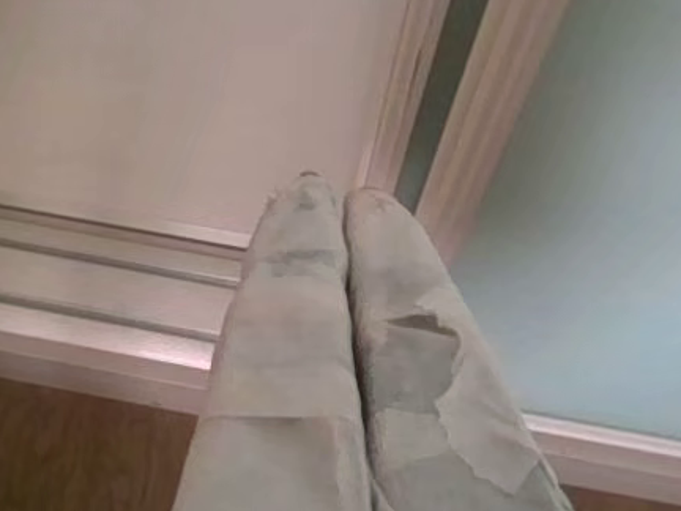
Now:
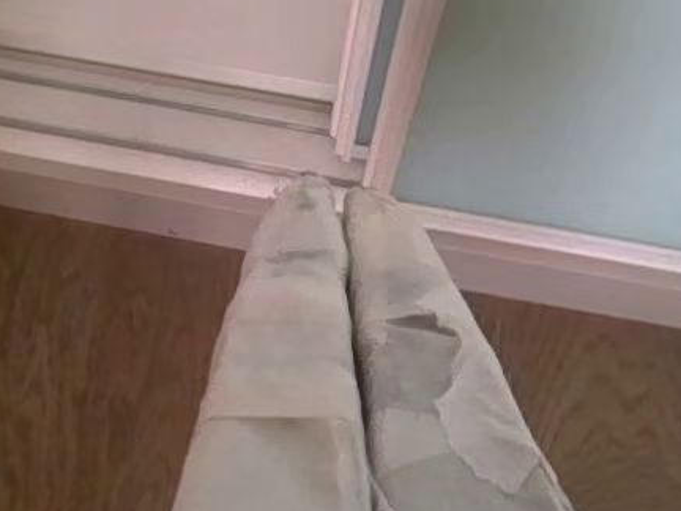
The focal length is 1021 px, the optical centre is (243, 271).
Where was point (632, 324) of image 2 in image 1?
[657, 504]
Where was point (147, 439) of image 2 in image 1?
out of view
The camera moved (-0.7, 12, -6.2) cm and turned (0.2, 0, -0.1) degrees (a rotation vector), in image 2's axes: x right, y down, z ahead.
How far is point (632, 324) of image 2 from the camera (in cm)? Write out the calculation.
In image 1: (657, 504)
Lens distortion: small
Without the rotation = (657, 504) rotated by (-0.2, 0, 0.1) degrees = (657, 508)
Shift in y = 508 - 324 = 184 px
Pixels from centre = 508 - 271 = 237 px
Depth = (focal length * move down - pixels from centre * move ahead) / shift = (1021 * 12 - 237 * (-6.2)) / 184 = (12252 - (-1469.4)) / 184 = 13721.4 / 184 = 74.6 cm
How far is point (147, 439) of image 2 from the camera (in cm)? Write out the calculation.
In image 1: out of view, so can't triangulate
Depth ≈ 69.2 cm
